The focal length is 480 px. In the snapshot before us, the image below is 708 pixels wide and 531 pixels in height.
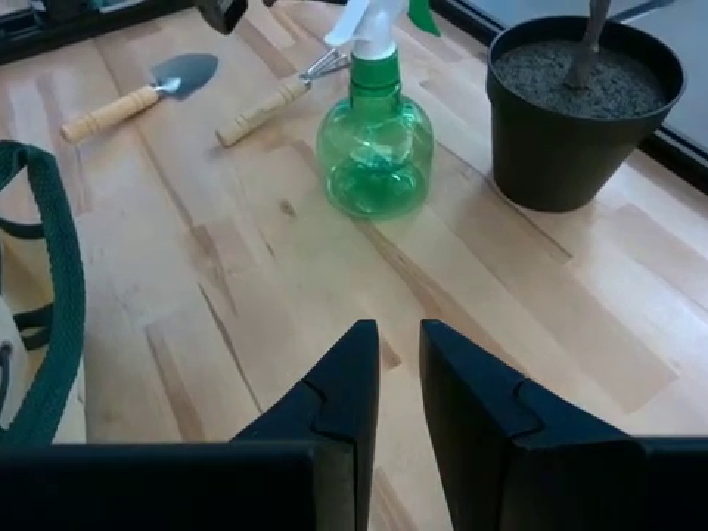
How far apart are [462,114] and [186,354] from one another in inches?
12.12

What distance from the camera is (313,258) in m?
0.34

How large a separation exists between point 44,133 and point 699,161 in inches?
22.14

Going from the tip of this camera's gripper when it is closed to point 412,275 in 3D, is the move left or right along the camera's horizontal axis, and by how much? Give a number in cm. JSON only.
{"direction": "right", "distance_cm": 2.8}

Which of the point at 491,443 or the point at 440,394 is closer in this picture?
the point at 491,443

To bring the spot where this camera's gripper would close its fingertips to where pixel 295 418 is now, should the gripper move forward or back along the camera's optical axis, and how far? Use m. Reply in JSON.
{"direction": "back", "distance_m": 0.045}

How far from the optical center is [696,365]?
279 millimetres

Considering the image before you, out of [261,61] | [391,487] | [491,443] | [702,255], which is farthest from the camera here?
[261,61]

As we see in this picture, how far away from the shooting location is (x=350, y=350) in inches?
3.45

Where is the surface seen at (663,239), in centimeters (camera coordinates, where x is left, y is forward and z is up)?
(-22.0, 33.5, 1.8)

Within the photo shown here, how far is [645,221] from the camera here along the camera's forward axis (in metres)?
0.34

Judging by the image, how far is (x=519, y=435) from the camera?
0.06 metres

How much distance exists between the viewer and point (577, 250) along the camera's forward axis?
0.33 metres

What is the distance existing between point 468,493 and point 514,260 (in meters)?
0.28

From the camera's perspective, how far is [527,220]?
35.3 cm

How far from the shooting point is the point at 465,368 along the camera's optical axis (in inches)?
3.16

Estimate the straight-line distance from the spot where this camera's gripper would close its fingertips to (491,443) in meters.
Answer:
0.04

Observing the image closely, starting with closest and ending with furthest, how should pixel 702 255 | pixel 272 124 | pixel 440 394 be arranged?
pixel 440 394, pixel 702 255, pixel 272 124

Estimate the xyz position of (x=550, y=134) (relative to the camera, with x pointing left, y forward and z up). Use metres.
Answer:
(-0.120, 0.287, 0.079)

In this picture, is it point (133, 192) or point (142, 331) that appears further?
point (133, 192)

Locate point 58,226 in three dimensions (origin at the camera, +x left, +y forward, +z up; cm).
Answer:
(12.8, 20.7, 1.7)

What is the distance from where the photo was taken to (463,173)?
38.7 cm

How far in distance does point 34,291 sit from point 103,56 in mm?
403

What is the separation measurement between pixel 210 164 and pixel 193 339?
0.551 ft

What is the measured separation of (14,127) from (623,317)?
545 mm

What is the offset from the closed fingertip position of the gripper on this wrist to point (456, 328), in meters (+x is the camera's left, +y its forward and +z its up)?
(-0.053, 0.195, -0.022)

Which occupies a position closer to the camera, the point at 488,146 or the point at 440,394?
the point at 440,394
